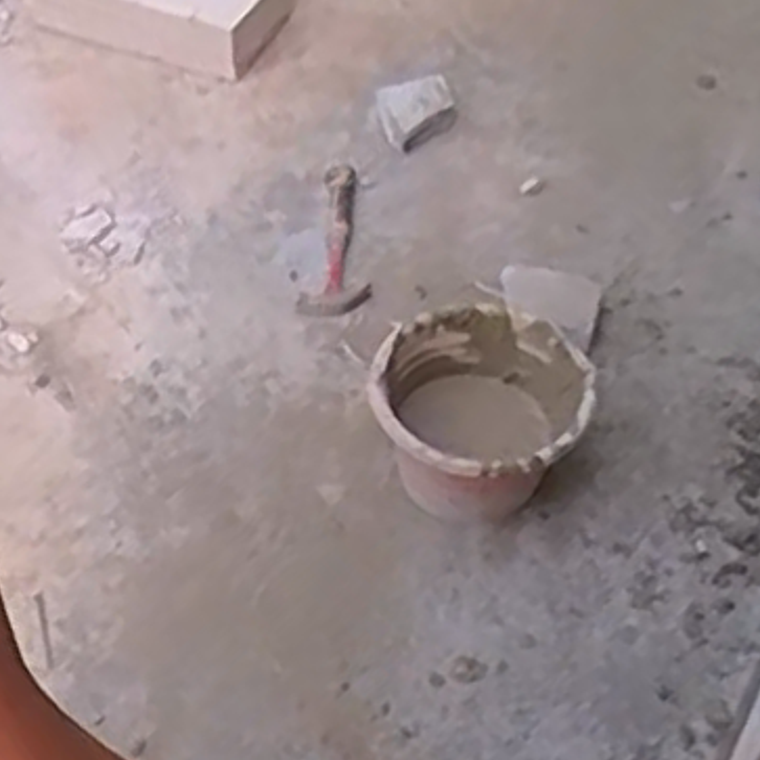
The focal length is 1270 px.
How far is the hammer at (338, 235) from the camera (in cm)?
177.0
